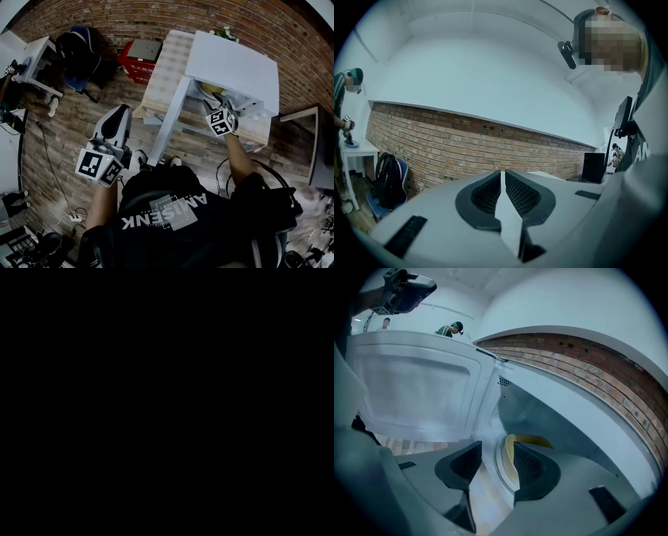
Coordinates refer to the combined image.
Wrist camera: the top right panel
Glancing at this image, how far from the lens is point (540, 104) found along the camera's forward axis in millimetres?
932

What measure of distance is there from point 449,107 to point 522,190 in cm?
80.4

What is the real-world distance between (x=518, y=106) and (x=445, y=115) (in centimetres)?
79.9

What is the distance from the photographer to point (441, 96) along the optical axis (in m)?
0.610

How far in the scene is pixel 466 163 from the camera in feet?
2.367

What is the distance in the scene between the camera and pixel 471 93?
2.291 ft

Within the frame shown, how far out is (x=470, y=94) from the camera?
697 mm

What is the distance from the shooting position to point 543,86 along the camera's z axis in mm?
1014

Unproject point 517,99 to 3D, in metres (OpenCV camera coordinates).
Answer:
(0.178, -0.374, 0.837)

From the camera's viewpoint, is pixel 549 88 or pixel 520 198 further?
pixel 549 88

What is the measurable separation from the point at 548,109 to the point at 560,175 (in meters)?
1.100

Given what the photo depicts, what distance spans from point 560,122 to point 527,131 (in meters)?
0.557

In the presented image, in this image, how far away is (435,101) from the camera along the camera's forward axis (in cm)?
58.8

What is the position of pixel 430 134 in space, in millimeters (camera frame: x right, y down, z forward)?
(-745, 19, 657)

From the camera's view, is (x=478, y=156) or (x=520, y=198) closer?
(x=520, y=198)

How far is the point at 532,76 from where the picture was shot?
0.980 meters

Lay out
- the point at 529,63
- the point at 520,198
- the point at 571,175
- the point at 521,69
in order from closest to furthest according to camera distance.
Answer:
the point at 520,198 < the point at 521,69 < the point at 529,63 < the point at 571,175
